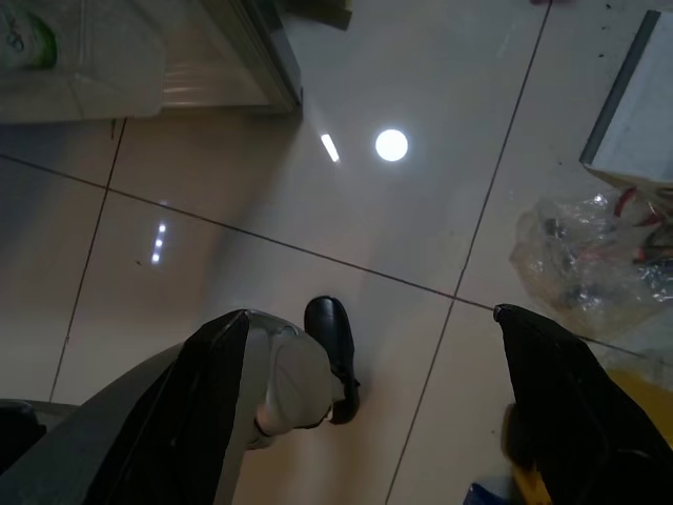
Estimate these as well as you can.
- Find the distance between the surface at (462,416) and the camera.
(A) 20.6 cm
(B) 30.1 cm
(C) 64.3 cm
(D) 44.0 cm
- C
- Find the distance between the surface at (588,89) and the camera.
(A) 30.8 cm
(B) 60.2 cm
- B
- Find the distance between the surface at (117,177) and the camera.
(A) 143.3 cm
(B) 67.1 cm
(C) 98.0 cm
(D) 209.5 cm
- B
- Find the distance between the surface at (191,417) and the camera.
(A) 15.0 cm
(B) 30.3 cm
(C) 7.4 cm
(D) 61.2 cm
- C
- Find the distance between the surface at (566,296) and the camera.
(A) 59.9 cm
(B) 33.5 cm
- A
